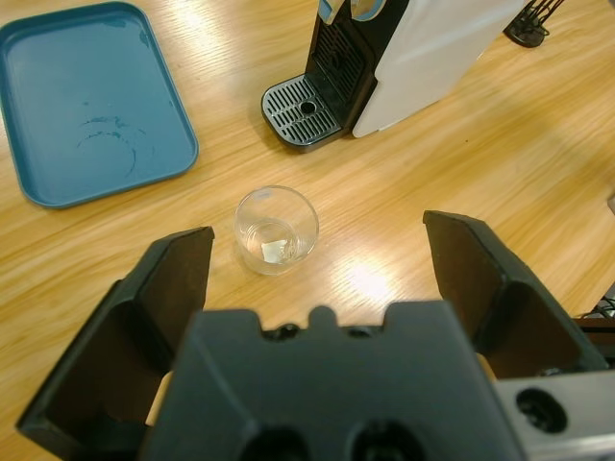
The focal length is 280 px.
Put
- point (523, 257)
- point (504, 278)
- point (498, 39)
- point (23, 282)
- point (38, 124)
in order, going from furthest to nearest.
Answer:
point (498, 39), point (523, 257), point (38, 124), point (23, 282), point (504, 278)

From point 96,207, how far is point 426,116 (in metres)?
0.430

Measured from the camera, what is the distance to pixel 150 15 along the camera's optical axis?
34.9cm

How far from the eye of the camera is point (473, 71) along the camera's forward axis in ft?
1.500

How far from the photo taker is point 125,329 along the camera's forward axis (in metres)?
0.074

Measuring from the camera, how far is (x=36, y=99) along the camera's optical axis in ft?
0.963

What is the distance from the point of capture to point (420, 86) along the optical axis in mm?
334

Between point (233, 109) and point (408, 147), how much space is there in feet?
0.774

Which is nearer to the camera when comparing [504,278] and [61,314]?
[504,278]

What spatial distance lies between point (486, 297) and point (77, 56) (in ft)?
1.500

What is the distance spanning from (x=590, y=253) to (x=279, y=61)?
1.755ft

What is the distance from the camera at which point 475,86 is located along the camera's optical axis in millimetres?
449

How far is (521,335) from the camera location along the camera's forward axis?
0.074 m

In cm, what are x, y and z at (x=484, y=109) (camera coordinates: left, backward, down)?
(-26.7, -44.3, -21.9)

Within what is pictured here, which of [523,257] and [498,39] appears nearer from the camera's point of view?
[523,257]

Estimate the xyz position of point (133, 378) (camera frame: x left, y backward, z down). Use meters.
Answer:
(0.048, -0.076, 0.035)

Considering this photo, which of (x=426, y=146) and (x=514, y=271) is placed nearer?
(x=514, y=271)

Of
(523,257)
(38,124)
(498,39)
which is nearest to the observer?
(38,124)

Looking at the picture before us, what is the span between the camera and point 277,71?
37.2 centimetres

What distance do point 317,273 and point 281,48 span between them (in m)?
0.306

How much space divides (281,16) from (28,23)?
30.1cm

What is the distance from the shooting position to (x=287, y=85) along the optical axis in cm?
34.0

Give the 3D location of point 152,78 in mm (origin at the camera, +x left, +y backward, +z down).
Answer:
(187, -328, -198)
